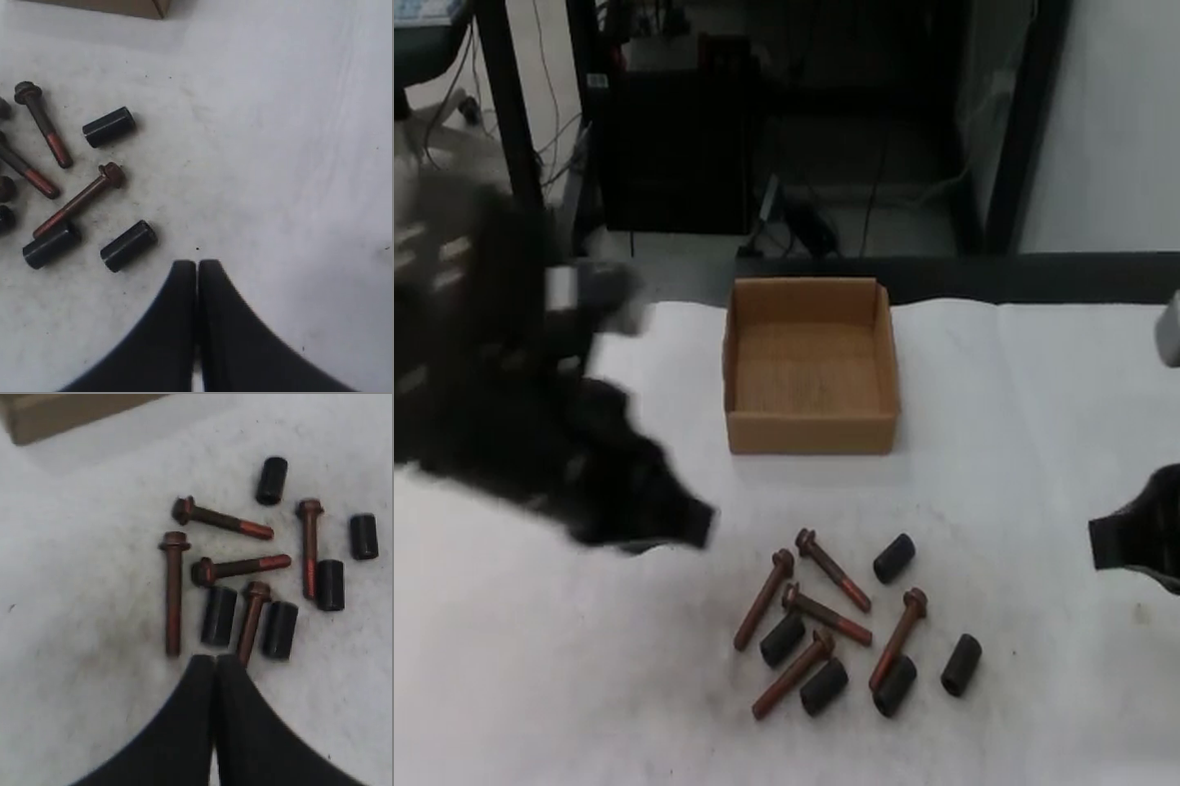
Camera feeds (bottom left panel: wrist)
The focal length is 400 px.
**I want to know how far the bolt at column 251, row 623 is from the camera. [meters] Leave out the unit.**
0.242

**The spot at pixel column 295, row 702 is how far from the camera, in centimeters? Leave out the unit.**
25.3

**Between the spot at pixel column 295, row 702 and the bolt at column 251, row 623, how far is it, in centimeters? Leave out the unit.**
5.8

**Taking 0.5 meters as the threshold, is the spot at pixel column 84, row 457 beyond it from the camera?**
no

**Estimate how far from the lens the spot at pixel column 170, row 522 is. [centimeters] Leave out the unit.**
24.9

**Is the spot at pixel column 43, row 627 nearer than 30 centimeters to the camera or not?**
yes

